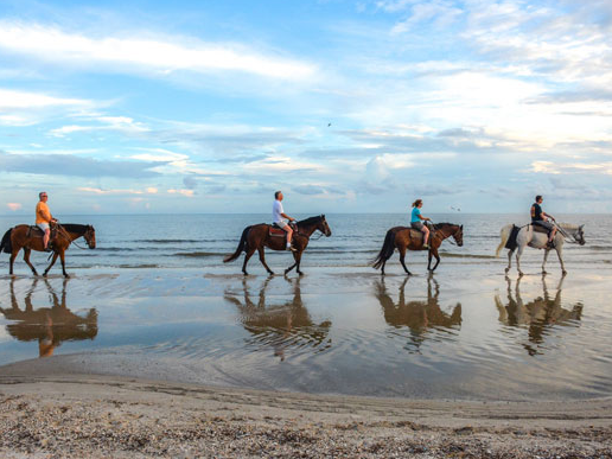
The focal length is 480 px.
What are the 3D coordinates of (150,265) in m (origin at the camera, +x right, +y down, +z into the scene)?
(-7.54, 1.73, 23.32)

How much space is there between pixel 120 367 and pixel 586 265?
2071 cm

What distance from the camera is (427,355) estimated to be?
22.9ft

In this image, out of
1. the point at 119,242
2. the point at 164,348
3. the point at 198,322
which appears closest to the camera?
the point at 164,348

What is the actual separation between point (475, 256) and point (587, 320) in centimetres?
1740

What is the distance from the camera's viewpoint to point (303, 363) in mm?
6594

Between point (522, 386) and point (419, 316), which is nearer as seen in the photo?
point (522, 386)

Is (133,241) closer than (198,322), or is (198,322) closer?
(198,322)

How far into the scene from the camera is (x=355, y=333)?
8.35 m

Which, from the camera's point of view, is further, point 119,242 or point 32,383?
point 119,242

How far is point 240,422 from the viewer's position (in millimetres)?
4253

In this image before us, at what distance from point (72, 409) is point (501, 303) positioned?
9.67 metres

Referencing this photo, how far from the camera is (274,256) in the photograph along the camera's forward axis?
26974 millimetres

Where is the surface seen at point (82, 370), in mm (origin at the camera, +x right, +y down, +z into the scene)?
(-2937, 1856, 6325)

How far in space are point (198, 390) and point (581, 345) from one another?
5.79m

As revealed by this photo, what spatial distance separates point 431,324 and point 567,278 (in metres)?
9.35

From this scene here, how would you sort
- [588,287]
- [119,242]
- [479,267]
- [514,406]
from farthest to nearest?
[119,242] > [479,267] > [588,287] > [514,406]

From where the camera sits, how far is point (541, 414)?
475 centimetres

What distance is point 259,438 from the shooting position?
387 cm

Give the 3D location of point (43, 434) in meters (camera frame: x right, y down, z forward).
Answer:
(-2.12, 1.65, 3.88)

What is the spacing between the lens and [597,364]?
6456mm

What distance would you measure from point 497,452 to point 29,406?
4.21 meters

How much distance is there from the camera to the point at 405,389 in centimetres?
562
